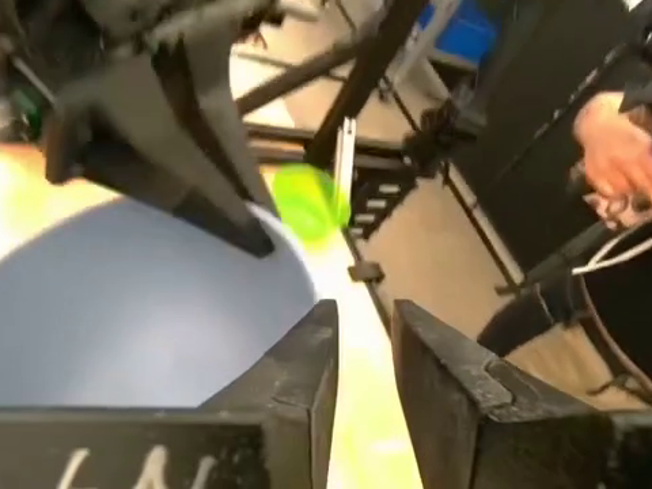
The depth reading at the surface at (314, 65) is 594 mm.
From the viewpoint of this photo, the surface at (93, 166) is 153 mm away.
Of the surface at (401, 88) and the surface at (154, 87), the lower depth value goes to the surface at (154, 87).
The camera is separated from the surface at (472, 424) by 61 mm.
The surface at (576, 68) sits 2266 mm from the camera.
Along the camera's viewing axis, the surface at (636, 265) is 640 mm out.
